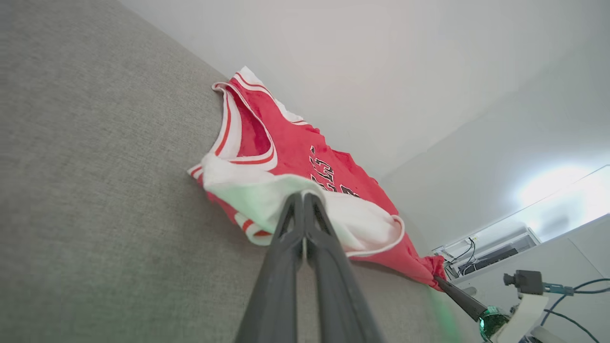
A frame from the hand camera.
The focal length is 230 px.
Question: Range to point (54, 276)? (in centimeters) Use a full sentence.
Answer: Point (54, 276) sits 10 centimetres from the camera.

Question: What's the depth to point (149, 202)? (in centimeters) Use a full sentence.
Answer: The distance between the lens and point (149, 202) is 15 centimetres.

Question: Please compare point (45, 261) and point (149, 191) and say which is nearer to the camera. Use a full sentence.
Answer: Depth-wise, of point (45, 261) and point (149, 191), the nearer is point (45, 261).

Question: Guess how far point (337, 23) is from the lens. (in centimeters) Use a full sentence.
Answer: Along the camera's viewing axis, point (337, 23) is 44 centimetres out.

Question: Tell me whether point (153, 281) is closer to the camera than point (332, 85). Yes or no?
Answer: Yes

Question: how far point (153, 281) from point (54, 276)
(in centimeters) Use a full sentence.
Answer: The real-world distance between point (153, 281) and point (54, 276) is approximately 4 centimetres.

